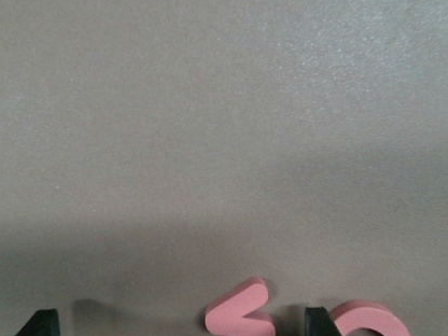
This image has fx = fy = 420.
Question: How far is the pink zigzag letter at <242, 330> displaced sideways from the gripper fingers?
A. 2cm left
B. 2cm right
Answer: B

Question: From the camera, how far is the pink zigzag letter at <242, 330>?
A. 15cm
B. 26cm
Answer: A

